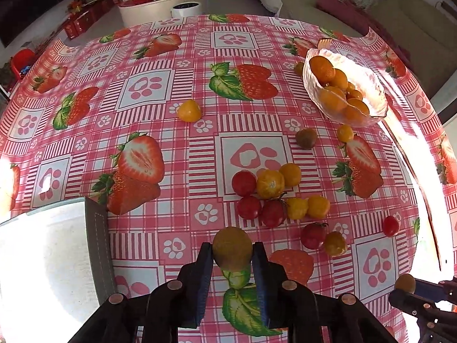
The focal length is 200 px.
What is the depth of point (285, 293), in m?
0.071
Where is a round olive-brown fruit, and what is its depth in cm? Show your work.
Pixel: (231, 244)
Endpoints: (232, 226), (232, 271)
Size in the image = 271 − 226 = 45 px
True size ≈ 2.8 cm
Depth = focal length × true size / size in the image = 200 × 2.8 / 45 = 12.4 cm
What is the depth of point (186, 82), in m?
0.216
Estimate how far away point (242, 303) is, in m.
0.148
